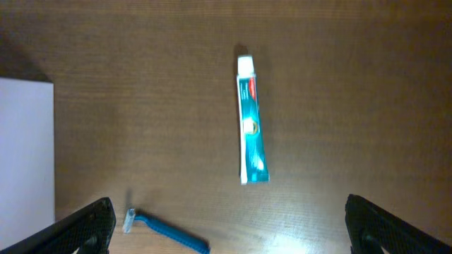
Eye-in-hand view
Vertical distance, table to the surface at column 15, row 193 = 5.9 cm
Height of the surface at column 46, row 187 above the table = 1.8 cm
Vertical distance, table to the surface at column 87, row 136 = 0.0 cm
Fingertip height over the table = 18.6 cm
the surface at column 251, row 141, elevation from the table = 1.7 cm
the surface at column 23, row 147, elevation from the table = 4.8 cm
